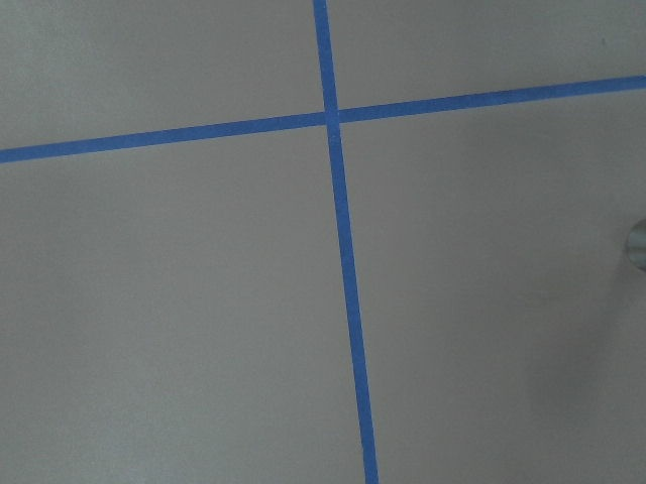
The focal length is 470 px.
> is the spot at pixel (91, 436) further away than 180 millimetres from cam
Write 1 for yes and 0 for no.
1
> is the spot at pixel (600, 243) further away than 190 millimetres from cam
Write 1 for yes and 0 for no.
1
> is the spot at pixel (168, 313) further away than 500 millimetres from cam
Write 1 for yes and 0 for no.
0
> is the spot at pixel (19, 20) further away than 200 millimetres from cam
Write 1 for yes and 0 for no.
1
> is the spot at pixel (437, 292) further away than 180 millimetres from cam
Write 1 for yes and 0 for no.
1
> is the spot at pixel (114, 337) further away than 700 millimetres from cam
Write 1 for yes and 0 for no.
0
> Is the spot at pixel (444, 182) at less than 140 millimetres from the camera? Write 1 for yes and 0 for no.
0
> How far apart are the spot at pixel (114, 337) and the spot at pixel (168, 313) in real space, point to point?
46 millimetres
